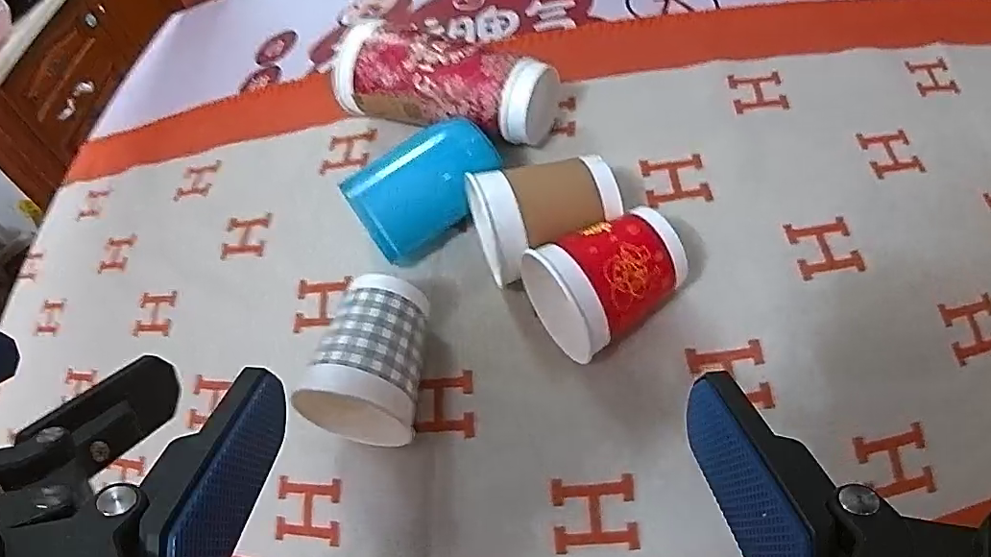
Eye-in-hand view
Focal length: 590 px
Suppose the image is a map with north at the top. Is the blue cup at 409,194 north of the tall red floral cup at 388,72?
no
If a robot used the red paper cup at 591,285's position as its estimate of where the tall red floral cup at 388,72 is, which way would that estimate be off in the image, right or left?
right
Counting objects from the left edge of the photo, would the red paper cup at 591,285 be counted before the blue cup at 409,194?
no
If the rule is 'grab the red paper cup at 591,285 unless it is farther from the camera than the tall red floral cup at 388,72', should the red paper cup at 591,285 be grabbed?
yes
